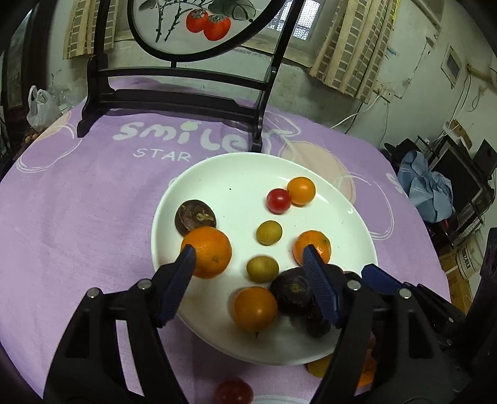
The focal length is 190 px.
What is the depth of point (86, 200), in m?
0.17
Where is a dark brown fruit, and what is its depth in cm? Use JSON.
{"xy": [195, 216], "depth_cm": 17.4}
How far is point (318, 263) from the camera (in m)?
0.10
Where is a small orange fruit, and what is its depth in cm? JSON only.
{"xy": [300, 190], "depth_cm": 23.8}
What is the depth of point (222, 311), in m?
0.14
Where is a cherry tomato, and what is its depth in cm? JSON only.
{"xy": [278, 201], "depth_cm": 22.3}
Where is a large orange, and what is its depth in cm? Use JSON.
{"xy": [207, 251], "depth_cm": 14.0}
